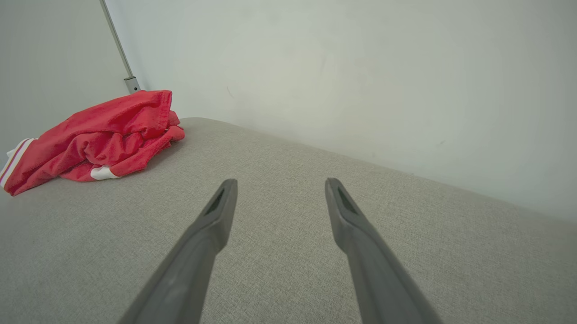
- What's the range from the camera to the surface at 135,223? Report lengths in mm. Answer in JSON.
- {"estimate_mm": 267}
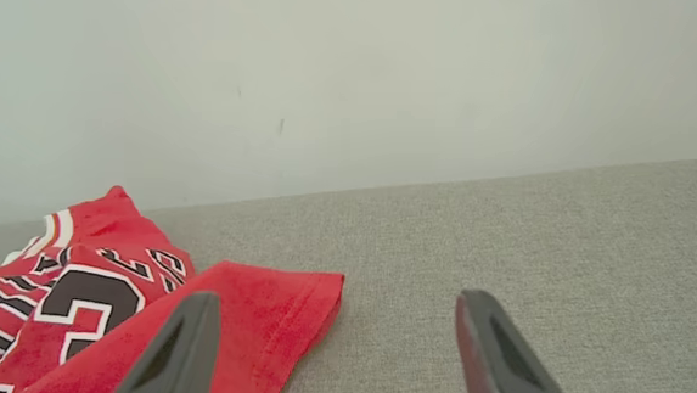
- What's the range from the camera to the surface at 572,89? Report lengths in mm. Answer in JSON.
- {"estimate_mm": 541}
